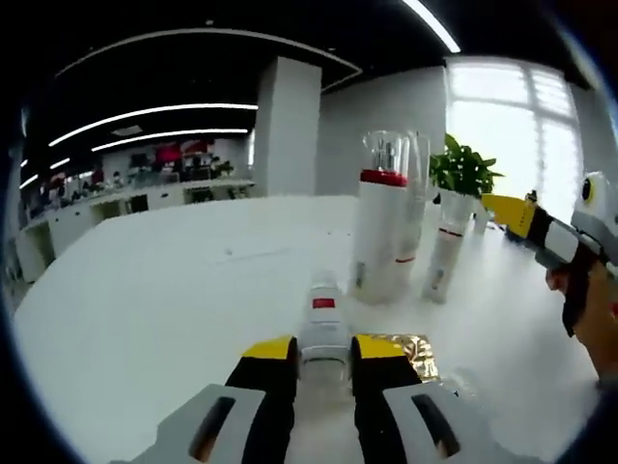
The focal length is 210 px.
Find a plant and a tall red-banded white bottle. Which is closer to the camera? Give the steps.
Plant: at (458, 169), depth ≈ 64.0 cm
Tall red-banded white bottle: at (382, 188), depth ≈ 17.9 cm
Depths: 17.9 < 64.0
Answer: tall red-banded white bottle
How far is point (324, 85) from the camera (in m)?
2.98
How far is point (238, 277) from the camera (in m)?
0.24
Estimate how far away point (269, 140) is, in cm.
236.1
